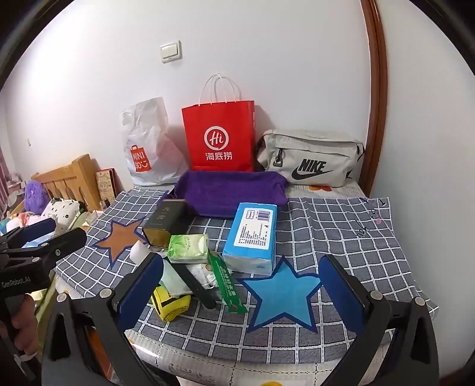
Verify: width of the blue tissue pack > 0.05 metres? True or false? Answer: true
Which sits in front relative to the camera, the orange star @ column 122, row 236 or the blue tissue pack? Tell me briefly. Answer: The nearer one is the blue tissue pack.
